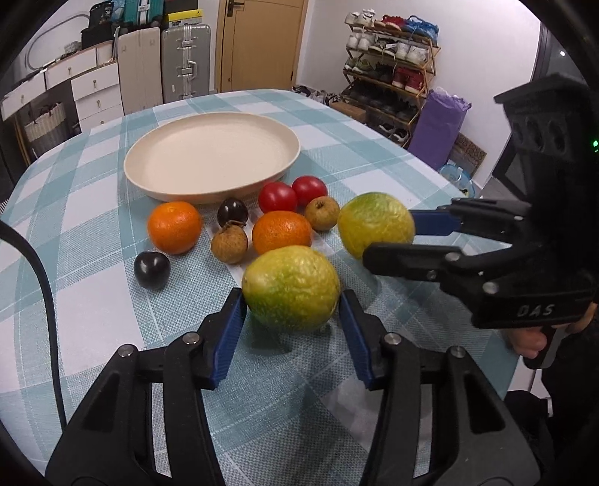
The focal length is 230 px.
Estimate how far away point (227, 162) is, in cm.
24.0
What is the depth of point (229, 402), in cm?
9.6
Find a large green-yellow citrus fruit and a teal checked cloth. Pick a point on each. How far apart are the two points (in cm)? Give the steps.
Large green-yellow citrus fruit: at (292, 287), depth ≈ 10.1 cm
Teal checked cloth: at (292, 415), depth ≈ 9.5 cm
Offset across the image ≈ 7.4 cm
Depth offset = 10.1 - 9.5 = 0.6 cm
Total distance = sqrt(offset across the image^2 + depth offset^2) = sqrt(7.4^2 + 0.6^2) = 7.4 cm
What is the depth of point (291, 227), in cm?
14.0
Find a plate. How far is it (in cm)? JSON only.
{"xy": [209, 157], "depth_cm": 24.2}
